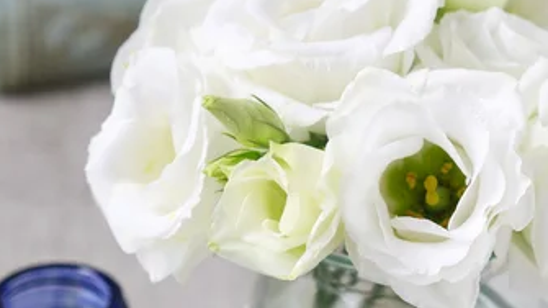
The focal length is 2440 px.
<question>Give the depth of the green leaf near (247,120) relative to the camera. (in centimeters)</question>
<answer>Roughly 49.7 cm.</answer>
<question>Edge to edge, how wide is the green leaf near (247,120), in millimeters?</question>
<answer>My estimate is 10 mm.</answer>
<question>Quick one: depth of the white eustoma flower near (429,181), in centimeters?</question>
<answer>It's 49.8 cm away.</answer>
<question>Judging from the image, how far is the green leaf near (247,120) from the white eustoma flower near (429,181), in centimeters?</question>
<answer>That's roughly 3.9 cm.</answer>
